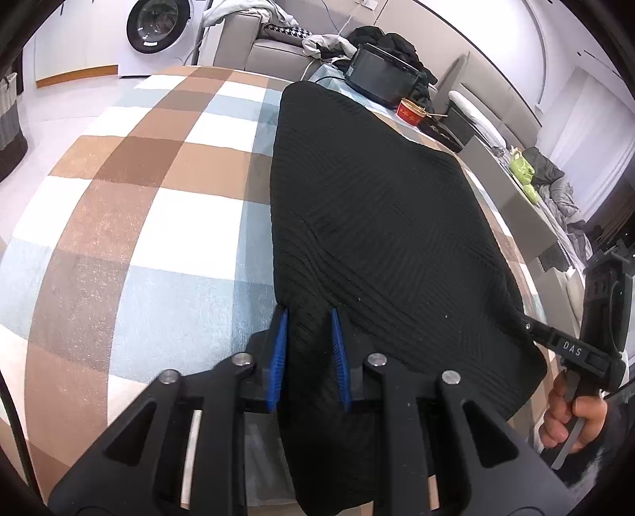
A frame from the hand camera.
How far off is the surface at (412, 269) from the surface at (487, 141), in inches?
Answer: 111.6 in
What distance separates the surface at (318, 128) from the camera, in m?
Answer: 0.269 m
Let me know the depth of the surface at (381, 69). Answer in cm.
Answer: 86.2 cm
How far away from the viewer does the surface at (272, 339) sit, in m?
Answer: 0.099 m
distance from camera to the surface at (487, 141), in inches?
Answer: 78.1 in
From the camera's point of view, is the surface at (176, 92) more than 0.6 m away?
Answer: no
